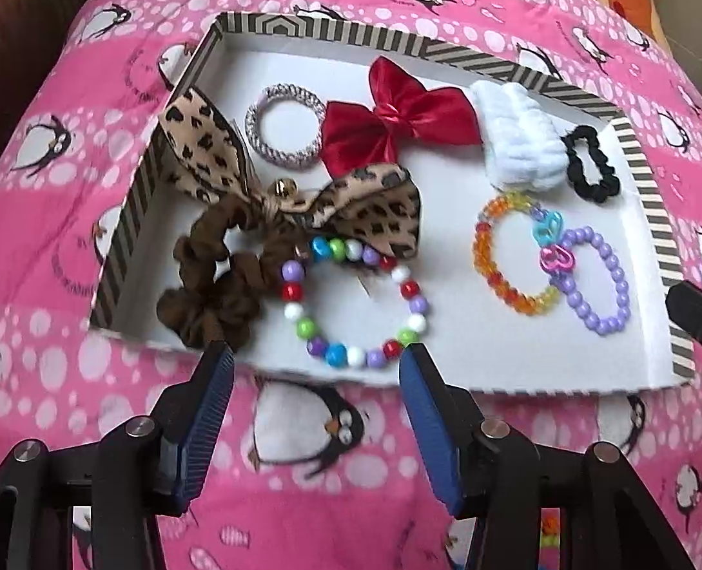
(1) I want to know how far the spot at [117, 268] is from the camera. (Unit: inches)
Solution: 6.1 in.
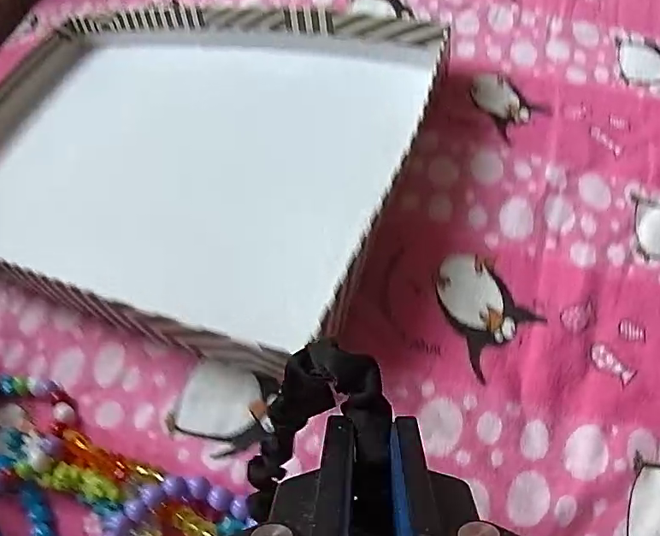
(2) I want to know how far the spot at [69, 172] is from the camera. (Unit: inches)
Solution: 12.3 in.
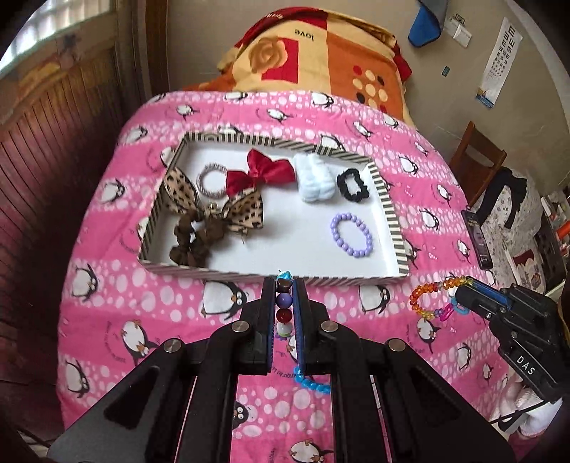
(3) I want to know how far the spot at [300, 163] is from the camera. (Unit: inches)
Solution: 12.6 in.
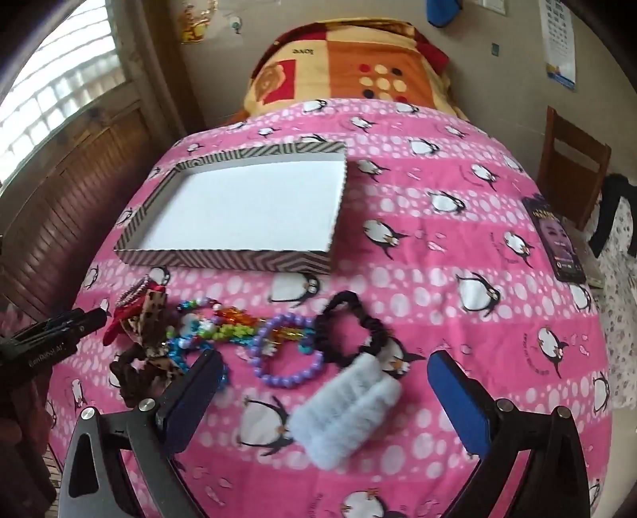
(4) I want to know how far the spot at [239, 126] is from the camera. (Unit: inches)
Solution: 18.4 in.
